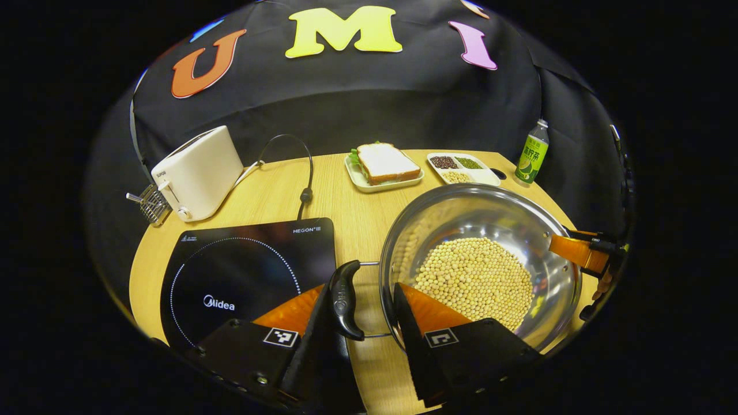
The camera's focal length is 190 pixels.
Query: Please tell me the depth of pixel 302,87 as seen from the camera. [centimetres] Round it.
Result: 39 centimetres
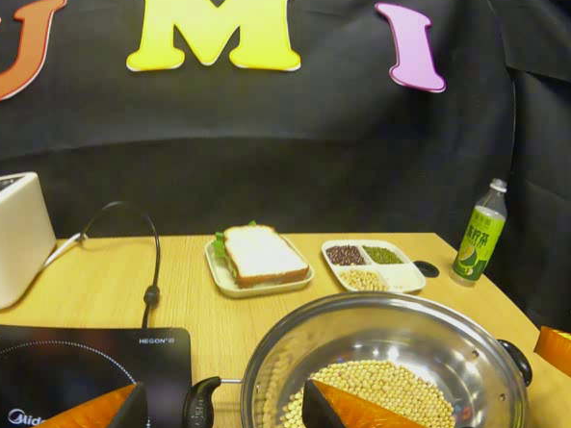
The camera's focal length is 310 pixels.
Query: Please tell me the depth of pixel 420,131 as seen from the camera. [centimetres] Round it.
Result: 68 centimetres
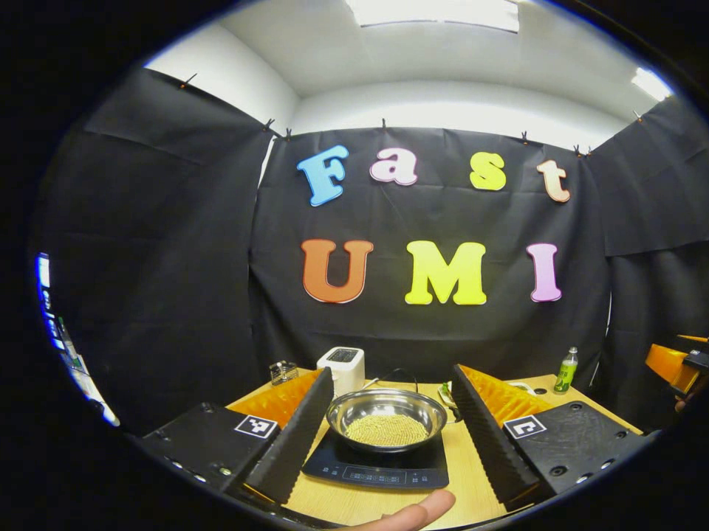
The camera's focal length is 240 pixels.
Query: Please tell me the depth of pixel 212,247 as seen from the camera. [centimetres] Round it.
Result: 88 centimetres
